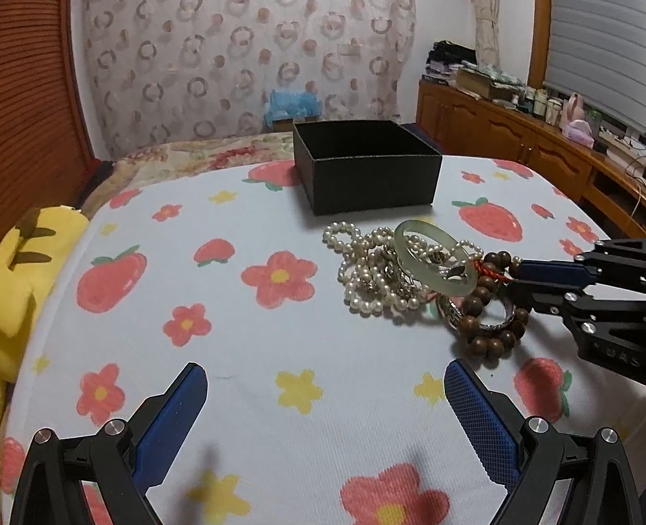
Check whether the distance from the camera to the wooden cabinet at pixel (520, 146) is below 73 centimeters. no
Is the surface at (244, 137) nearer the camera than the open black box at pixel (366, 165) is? no
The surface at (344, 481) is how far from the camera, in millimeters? about 112 millimeters
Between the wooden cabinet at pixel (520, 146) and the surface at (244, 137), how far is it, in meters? about 1.379 meters
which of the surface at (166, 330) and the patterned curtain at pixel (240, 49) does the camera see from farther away the patterned curtain at pixel (240, 49)
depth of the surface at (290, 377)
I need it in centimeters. about 15.6 centimeters
